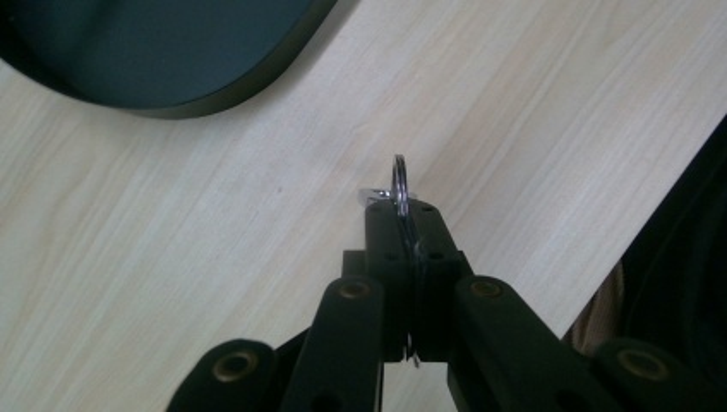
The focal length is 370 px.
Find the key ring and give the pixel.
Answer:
(400, 182)

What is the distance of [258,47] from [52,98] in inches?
3.90

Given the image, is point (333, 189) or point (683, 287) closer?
point (333, 189)

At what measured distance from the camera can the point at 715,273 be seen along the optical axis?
22.0 cm

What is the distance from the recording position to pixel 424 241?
9.1 centimetres

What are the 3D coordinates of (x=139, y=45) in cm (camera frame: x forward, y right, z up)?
(17.1, -10.3, 7.4)

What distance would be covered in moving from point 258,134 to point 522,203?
134 mm

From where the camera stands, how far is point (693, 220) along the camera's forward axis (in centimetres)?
22.0

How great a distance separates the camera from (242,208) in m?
0.18

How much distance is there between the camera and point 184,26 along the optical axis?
172 mm

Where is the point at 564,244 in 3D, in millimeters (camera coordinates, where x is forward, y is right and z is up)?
(187, 103, -20)

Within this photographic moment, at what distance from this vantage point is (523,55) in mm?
180

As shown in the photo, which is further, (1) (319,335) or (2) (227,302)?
(2) (227,302)

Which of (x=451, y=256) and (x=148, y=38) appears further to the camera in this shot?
(x=148, y=38)

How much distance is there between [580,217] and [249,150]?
168 mm

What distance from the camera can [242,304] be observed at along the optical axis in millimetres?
183

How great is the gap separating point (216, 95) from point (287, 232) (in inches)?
2.74

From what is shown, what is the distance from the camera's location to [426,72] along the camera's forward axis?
178 mm
